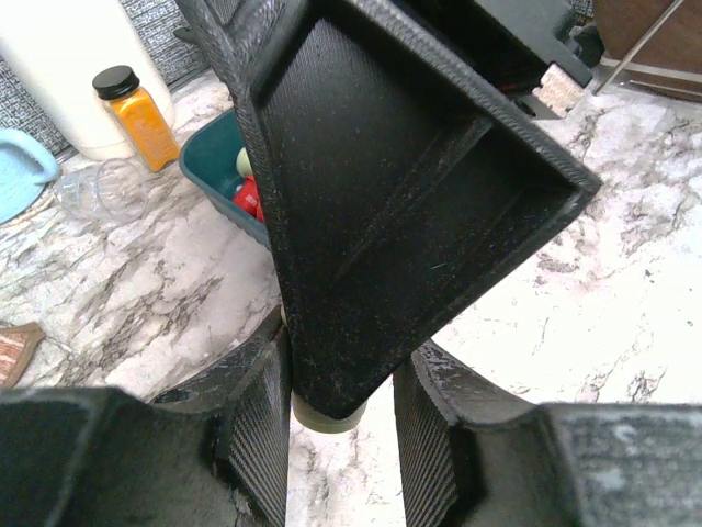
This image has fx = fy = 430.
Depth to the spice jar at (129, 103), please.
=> 0.433 m
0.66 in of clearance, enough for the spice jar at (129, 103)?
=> nope
